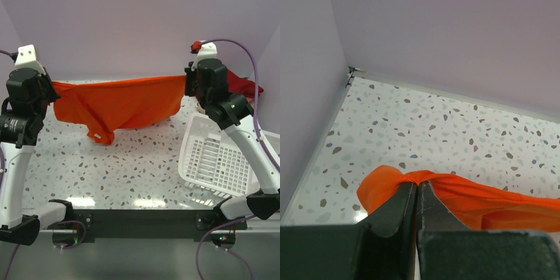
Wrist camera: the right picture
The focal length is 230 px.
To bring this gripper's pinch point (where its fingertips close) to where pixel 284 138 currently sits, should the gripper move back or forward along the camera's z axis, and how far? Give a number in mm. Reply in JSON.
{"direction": "forward", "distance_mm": 355}

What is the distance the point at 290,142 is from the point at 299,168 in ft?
0.243

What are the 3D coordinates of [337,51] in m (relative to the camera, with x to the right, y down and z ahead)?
(-0.229, -0.249, 0.646)

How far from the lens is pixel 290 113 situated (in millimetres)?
505

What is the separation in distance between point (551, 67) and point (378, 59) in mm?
477

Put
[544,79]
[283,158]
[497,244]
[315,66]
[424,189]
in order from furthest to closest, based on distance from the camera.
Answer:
[544,79]
[315,66]
[283,158]
[424,189]
[497,244]

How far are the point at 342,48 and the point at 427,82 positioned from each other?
0.875 ft

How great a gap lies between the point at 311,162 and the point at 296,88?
0.180 meters

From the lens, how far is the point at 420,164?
0.589 meters

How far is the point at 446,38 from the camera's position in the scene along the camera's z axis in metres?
0.565

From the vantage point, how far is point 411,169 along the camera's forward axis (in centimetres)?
58.2

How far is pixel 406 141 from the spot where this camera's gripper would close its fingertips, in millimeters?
471

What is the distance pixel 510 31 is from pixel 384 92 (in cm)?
37.6

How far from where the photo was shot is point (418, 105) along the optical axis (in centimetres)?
67.4

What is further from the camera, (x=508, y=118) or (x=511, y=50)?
(x=508, y=118)

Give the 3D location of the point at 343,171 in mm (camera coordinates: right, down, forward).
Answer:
(-186, 78, 566)

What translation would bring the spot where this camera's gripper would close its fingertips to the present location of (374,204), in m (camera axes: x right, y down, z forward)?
(-0.037, 0.028, 0.041)

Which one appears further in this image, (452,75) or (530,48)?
(452,75)

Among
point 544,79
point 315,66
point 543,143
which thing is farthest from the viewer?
point 543,143

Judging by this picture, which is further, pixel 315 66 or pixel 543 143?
pixel 543 143

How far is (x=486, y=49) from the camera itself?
1.856 feet

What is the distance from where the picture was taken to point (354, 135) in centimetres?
61.4

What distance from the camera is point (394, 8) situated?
53.2 cm

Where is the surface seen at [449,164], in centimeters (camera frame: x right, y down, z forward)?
(7.8, 6.4, 59.5)

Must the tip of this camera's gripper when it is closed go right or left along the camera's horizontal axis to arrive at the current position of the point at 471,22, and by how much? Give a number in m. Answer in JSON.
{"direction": "right", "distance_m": 0.118}

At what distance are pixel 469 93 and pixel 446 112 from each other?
0.342 feet

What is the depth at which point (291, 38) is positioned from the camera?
0.454 meters
